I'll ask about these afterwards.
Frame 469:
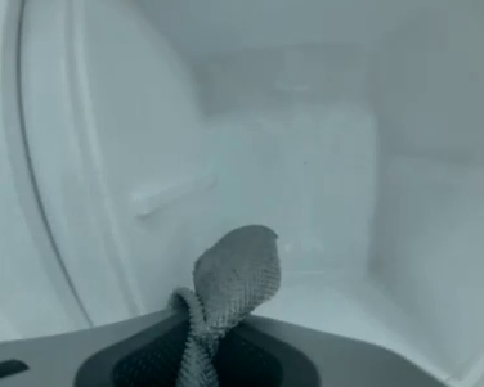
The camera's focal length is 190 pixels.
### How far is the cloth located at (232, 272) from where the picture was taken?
Approximately 9.4cm.

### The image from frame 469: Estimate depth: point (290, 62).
Approximately 19.1cm.

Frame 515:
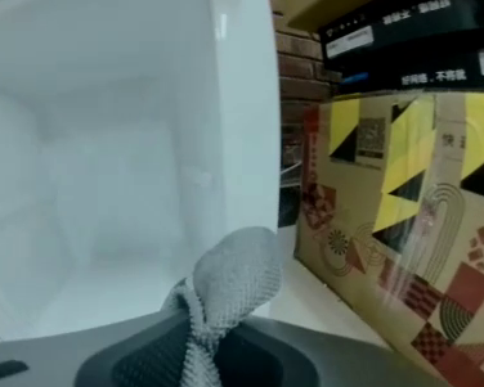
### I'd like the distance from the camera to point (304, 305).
Approximately 25.5cm.

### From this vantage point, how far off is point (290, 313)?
Approximately 24.5cm.

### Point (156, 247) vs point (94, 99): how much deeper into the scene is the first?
Approximately 6.8cm.

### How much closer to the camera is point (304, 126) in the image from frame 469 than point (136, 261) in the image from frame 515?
5.2cm.

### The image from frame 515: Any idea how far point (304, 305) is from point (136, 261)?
Approximately 26.1cm.

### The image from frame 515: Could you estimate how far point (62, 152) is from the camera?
Approximately 19.5cm.

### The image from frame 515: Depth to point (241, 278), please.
Approximately 9.2cm.

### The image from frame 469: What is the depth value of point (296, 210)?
Approximately 21.8cm.

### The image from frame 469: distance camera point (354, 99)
Approximately 19.5cm.

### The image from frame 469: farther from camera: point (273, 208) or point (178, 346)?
Point (273, 208).

